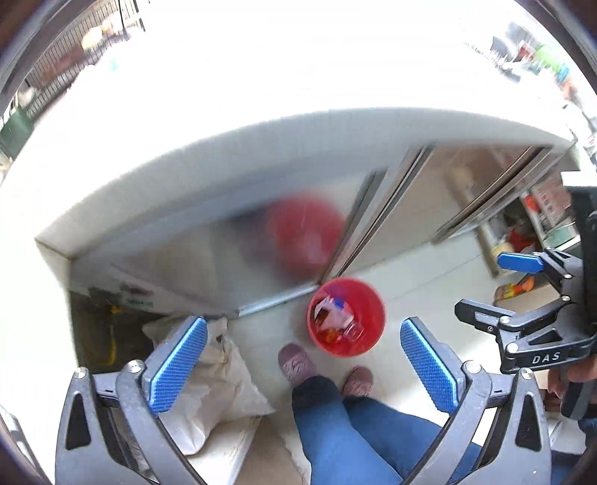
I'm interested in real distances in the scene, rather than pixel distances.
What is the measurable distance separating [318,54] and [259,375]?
83.6 centimetres

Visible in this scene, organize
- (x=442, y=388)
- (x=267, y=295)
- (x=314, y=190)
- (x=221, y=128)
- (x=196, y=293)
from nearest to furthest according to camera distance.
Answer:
1. (x=442, y=388)
2. (x=221, y=128)
3. (x=314, y=190)
4. (x=196, y=293)
5. (x=267, y=295)

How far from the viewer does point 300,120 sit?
100 mm

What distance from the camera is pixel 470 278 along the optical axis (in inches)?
33.04

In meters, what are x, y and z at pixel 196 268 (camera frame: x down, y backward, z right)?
(0.022, -0.262, -0.133)

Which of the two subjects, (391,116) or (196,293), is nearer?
(391,116)

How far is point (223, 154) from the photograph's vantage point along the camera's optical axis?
10.3cm

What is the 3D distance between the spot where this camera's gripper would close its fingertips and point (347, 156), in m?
0.101

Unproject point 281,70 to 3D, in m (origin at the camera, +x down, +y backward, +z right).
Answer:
(-0.114, -0.111, -0.014)

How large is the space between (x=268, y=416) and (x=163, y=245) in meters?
0.761

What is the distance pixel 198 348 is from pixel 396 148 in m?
0.177

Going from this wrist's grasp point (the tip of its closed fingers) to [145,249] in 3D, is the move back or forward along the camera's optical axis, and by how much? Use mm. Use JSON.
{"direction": "forward", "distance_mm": 34}

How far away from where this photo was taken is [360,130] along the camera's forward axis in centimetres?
11.6

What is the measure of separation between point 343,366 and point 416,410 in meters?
0.385

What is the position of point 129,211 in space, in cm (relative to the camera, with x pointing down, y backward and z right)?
(-2.3, -10.7, -10.5)

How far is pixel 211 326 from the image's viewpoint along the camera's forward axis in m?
0.565

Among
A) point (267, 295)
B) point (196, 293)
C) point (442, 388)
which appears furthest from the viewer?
point (267, 295)

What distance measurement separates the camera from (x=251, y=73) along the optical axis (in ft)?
0.362

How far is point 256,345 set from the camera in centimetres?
73.6

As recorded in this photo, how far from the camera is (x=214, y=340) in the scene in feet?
1.887

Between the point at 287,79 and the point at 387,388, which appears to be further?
the point at 387,388

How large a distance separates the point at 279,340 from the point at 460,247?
89.5 centimetres

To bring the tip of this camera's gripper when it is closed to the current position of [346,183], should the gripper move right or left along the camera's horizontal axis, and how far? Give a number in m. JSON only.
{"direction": "right", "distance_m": 0.038}

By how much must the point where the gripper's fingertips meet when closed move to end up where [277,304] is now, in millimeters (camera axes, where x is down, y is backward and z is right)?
(157, -654, -88)

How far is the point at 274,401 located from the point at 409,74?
88.2 cm

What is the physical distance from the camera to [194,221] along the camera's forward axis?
161 mm

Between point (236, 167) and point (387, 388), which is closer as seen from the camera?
point (236, 167)
